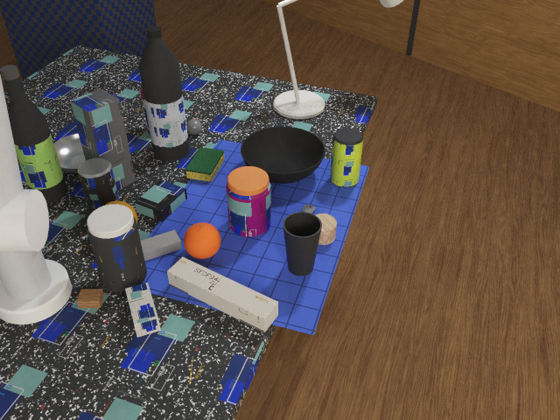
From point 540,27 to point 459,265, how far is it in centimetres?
150.4

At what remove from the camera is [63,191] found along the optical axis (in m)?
1.234

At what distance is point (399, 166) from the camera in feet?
8.416

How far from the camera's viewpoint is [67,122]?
1.480 m

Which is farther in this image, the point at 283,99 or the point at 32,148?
the point at 283,99

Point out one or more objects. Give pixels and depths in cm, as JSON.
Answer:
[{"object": "bottle", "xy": [32, 140], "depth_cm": 112.1}, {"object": "jar", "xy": [248, 201], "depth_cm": 107.4}]

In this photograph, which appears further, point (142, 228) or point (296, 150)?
point (296, 150)

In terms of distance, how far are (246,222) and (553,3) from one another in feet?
7.822

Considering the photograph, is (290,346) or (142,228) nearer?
(142,228)

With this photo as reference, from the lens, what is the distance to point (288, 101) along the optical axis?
1535 millimetres

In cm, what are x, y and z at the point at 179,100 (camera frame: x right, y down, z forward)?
(-22.8, -25.0, 126.8)

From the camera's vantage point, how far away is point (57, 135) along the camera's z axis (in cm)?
143.4

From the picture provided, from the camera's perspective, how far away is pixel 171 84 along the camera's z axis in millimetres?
1226

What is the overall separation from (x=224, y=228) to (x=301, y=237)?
0.777ft

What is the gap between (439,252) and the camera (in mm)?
2135

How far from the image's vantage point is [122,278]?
3.276 feet

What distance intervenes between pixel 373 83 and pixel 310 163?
202.6 centimetres

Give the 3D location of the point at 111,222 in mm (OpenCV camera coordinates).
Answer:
(-287, 22, 949)
